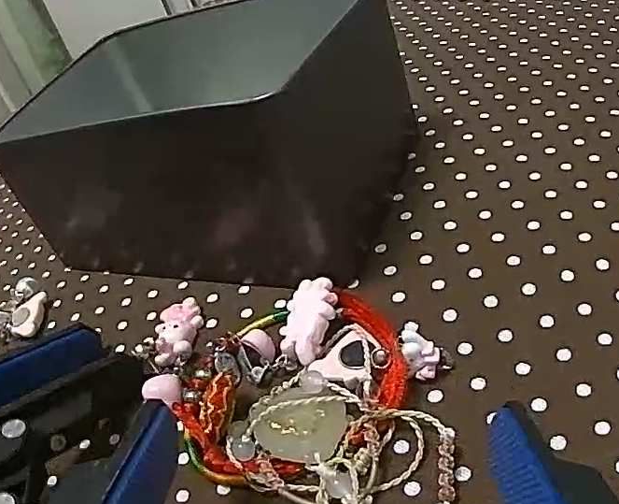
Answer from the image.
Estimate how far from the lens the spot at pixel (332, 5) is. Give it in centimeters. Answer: 19.1 centimeters.
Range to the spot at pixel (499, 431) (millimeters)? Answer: 108 millimeters.
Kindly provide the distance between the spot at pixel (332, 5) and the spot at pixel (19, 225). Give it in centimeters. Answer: 20.5 centimeters.
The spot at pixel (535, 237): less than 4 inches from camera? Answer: No.
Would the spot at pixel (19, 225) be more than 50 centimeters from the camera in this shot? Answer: No.
